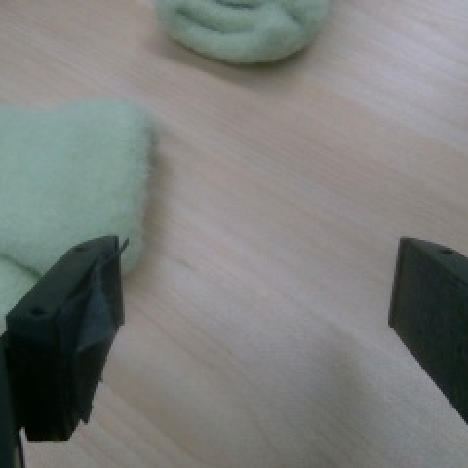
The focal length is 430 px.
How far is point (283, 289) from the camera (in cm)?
13.3
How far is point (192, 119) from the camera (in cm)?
16.8
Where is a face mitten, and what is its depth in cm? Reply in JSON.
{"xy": [242, 32], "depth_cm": 16.8}
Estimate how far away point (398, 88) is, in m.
0.172
